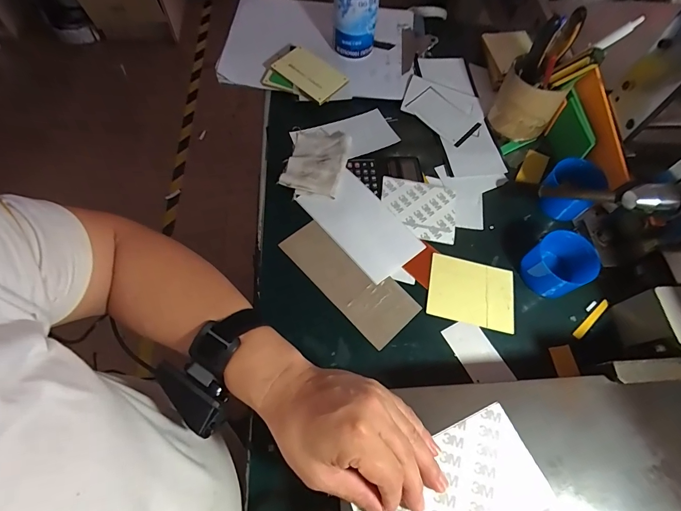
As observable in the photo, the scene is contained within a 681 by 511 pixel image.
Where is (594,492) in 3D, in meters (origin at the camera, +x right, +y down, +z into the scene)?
(0.201, 0.187, 0.285)

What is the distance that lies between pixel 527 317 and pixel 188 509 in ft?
1.227

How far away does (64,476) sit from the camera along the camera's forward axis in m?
0.194

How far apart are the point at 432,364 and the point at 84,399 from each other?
30.4 centimetres

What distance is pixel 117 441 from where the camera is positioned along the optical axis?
23.4 cm

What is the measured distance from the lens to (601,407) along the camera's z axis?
0.309 m

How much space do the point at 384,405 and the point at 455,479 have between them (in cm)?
9.2

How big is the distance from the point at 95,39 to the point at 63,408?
2647 mm

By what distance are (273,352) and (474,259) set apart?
0.890 ft

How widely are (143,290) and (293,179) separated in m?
0.221

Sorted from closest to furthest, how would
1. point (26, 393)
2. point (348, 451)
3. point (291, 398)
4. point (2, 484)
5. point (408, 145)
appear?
point (2, 484)
point (26, 393)
point (348, 451)
point (291, 398)
point (408, 145)

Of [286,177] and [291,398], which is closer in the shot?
[291,398]

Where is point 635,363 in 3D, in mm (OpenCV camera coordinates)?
(261, 96, 318)

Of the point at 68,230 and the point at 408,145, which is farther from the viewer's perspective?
the point at 408,145

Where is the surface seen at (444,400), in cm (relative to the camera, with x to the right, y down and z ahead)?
(9.1, 12.7, 31.6)

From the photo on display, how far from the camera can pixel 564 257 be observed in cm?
42.0

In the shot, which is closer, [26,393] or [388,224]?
[26,393]

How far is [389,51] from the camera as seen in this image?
1.862 feet

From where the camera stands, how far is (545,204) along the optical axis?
46.8 cm

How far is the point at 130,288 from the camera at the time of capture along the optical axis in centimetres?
31.6

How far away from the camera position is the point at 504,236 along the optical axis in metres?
0.459

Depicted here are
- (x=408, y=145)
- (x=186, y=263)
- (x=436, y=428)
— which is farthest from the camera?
(x=408, y=145)

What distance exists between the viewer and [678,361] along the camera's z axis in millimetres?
318
